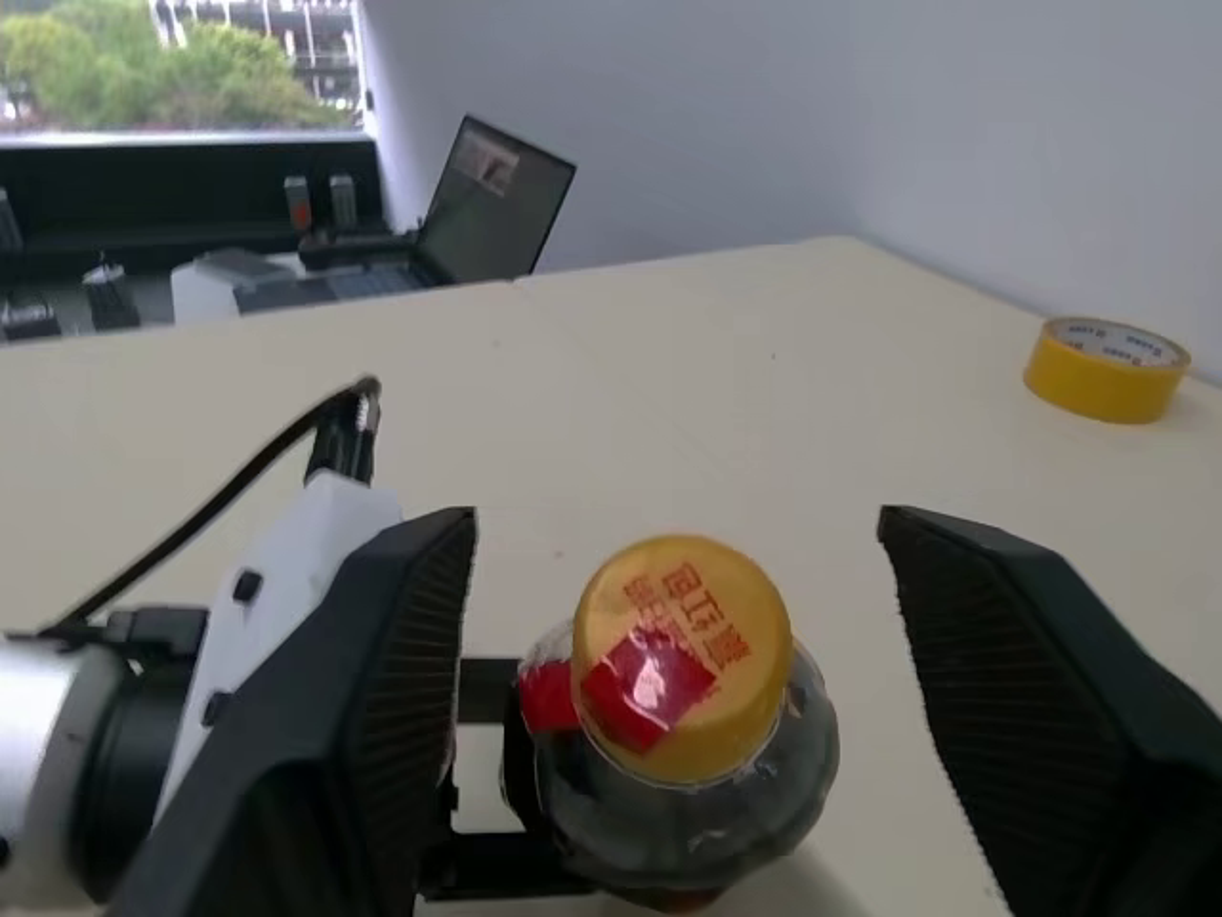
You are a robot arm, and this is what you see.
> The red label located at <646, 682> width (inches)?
0.6 inches
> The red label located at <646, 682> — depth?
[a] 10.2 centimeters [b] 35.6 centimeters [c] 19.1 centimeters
[a]
